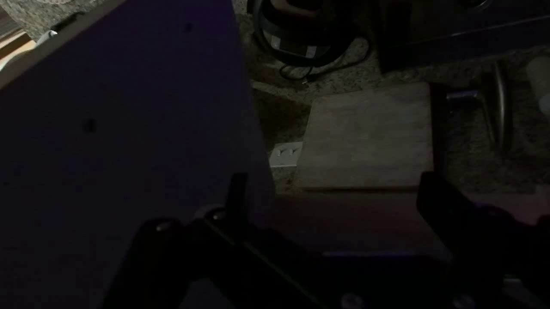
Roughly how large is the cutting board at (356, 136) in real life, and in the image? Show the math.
True size: about 37.5 cm
Endpoints: (303, 139), (431, 134)
Apparent size = sqrt((431 - 303)^2 + (139 - 134)^2) = 128 px
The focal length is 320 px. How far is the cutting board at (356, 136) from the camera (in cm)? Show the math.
Distance from the camera = focal length * true size / apparent size = 320 * 37.5 / 128 = 93.8 cm
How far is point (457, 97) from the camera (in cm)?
91.6
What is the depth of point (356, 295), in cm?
7.0
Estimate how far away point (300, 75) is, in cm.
108.9
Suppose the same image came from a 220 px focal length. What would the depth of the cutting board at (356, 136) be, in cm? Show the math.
Distance from the camera = focal length * true size / apparent size = 220 * 37.5 / 128 = 64.5 cm
